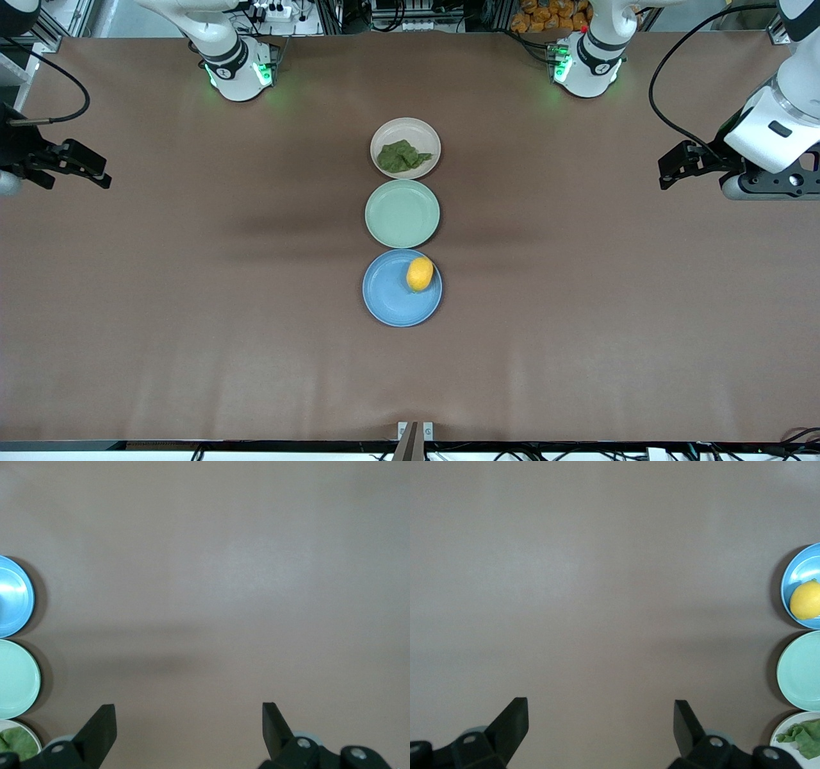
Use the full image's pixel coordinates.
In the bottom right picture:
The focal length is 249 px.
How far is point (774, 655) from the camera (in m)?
0.60
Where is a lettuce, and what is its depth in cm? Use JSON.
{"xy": [804, 737], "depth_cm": 59.5}
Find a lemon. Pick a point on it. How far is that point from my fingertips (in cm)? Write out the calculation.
Where the fingertips would meet: pixel (601, 712), depth ≈ 16.4 cm
Lemon: pixel (805, 599), depth ≈ 52.6 cm
Ahead = object depth − fingertip depth = 52.6 − 16.4 = 36.2 cm
Right of the fingertips ≈ 41.4 cm
Down from the fingertips ≈ -10.0 cm
Distance = √(ahead² + right² + down²) = √(36.2² + 41.4² + (-10.0)²) = 55.9 cm
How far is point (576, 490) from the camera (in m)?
0.56
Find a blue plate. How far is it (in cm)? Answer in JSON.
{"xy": [794, 570], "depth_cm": 56.6}
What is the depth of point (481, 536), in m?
0.58
